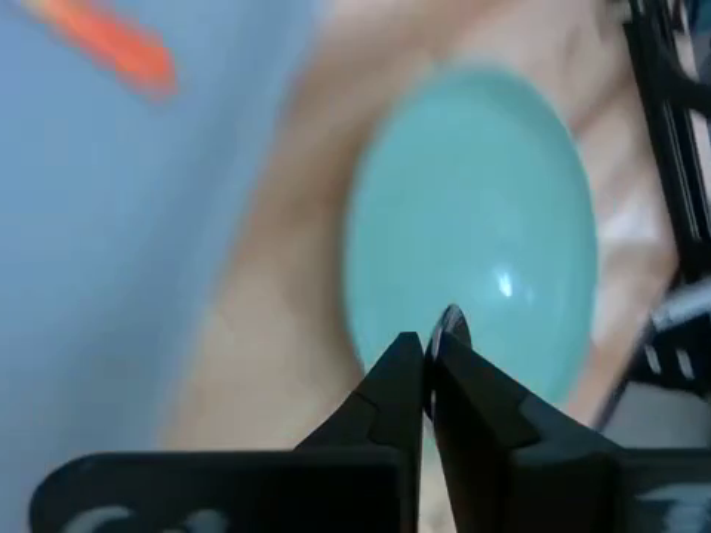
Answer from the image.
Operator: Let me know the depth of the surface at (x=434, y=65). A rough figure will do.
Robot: About 31 centimetres
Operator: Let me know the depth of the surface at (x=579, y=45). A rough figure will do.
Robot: About 43 centimetres
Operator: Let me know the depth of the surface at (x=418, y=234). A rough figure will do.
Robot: About 29 centimetres
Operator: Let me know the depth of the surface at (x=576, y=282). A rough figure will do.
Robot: About 38 centimetres
